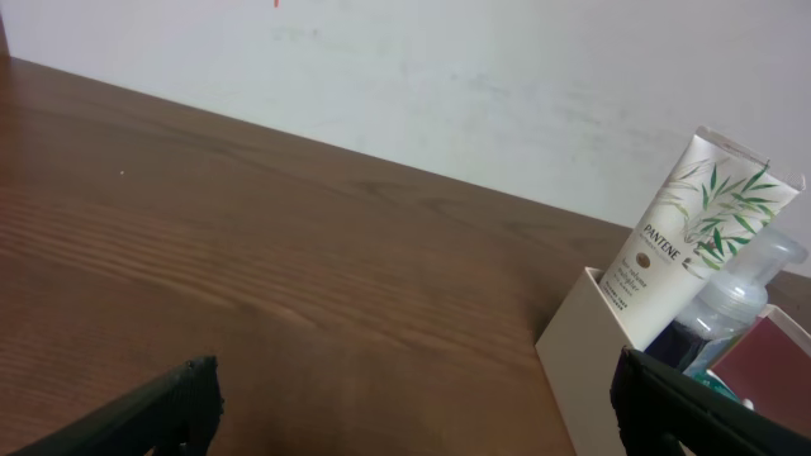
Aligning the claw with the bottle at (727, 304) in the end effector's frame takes 22 centimetres to the right and 9 centimetres down.
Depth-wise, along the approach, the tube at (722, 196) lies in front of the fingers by 15 centimetres.
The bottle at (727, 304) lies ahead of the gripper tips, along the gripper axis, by 15 centimetres.
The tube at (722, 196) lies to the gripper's right.
